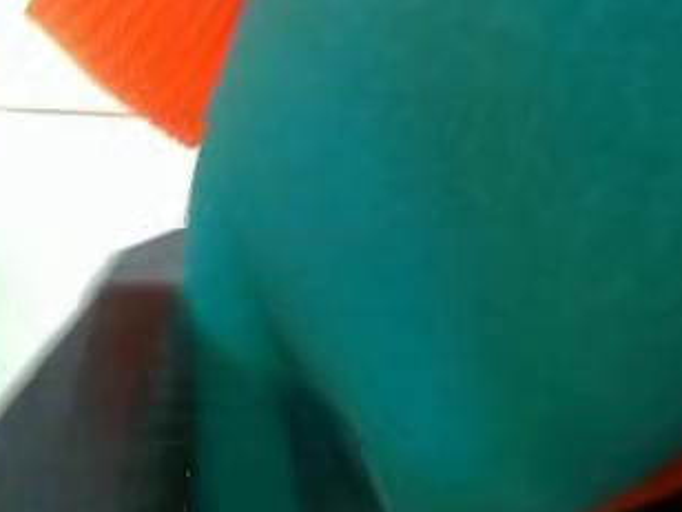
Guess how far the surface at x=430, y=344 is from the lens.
62 mm

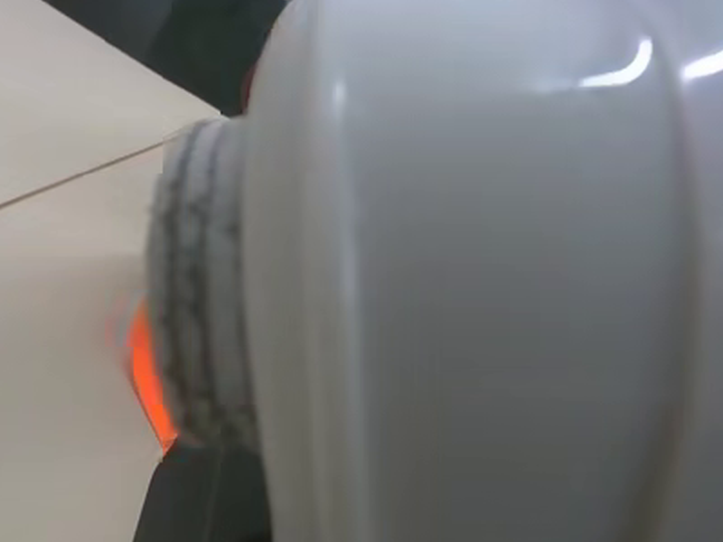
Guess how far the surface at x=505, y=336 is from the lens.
48 mm

